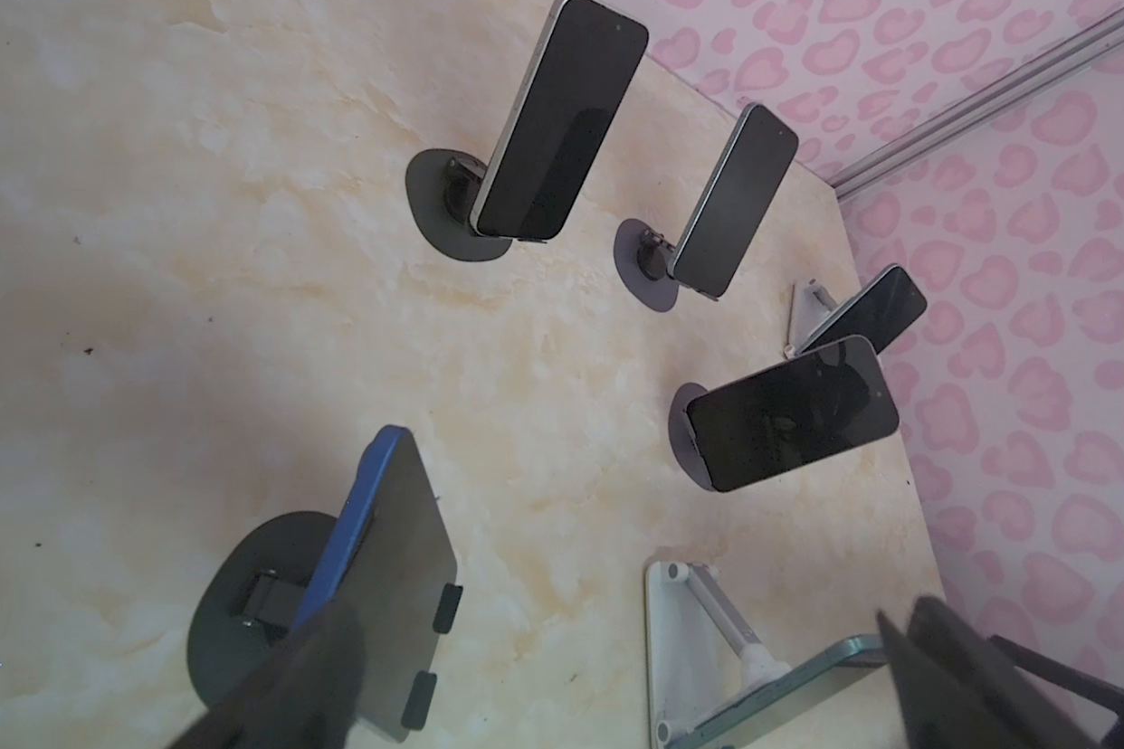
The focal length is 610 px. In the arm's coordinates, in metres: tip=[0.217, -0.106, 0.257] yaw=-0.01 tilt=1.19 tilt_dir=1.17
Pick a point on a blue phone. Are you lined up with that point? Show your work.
Blue phone: at (357, 521)
Going straight down, the gripper lands at: (193, 681)
Offset right in the picture ≈ -0.001 m
Offset up in the picture ≈ 0.034 m
Picture right, in the arm's axes = (cos(yaw), sin(yaw)) = (cos(-0.01), sin(-0.01)) = (1.000, -0.010)
Picture up, in the arm's axes = (-sin(yaw), cos(yaw)) = (0.010, 1.000)
Move = offset right · picture right + offset up · picture up = -0.001 · (1.000, -0.010) + 0.034 · (0.010, 1.000) = (-0.001, 0.034) m
Target = tip + move = (0.217, -0.106) + (-0.001, 0.034) = (0.216, -0.072) m
Length of the move = √((-0.001)² + 0.034²) = 0.034 m
Lined up (within 0.02 m)? 0.034 ≥ 0.02, so no
